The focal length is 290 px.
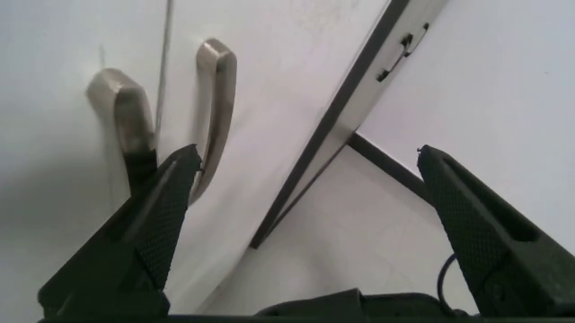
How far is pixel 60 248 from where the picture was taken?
13.2 centimetres

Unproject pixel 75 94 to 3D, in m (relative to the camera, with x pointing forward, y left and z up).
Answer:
(0.100, 0.073, 0.025)

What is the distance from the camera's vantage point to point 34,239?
0.382 ft

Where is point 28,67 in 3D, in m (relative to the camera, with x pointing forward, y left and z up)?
(0.084, 0.075, 0.029)

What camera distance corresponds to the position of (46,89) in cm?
9.1

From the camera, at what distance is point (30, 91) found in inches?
3.46

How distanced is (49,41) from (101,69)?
0.019 metres

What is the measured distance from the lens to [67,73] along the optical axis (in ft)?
0.310

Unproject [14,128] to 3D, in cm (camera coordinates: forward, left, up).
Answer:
(8.9, 8.4, 1.1)

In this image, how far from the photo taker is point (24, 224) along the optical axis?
109mm

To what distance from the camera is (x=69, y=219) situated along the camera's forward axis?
0.127m

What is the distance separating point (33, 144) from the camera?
9.7 centimetres

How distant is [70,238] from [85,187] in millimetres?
29

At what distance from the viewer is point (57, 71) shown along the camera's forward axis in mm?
92

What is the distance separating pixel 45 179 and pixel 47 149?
13mm
